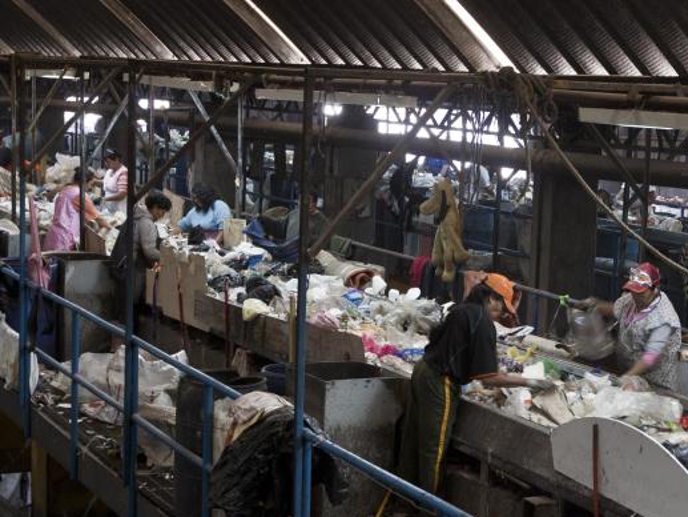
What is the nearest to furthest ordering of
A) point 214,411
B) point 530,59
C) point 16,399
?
point 214,411, point 16,399, point 530,59

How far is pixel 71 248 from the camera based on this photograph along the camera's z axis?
13.0 meters

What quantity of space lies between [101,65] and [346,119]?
1160cm

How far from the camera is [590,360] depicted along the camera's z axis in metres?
9.66

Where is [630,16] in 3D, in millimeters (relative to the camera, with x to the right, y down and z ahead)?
(2972, -2512, 13382)

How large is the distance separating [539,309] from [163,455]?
818 centimetres

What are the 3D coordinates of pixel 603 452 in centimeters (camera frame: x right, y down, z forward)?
(131, 98, 655)

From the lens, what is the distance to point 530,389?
320 inches

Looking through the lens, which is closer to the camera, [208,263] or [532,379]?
[532,379]

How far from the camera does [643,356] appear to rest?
890 centimetres

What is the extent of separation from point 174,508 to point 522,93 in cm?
312

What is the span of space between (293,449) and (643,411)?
2758 mm

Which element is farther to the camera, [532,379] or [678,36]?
[678,36]

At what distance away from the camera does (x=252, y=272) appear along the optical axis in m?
12.0

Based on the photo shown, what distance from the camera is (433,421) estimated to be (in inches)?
294

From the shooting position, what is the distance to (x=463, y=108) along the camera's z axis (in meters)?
6.78

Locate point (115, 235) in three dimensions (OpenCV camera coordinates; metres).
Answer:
(-2.47, -0.25, 13.69)

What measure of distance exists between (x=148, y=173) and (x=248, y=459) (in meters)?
15.9

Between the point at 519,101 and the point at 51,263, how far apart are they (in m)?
6.46

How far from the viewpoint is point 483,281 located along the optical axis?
7493mm

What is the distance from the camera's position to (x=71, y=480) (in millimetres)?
10022

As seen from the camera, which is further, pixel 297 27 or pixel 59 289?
pixel 297 27

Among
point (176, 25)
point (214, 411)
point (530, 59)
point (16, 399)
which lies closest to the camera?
point (214, 411)
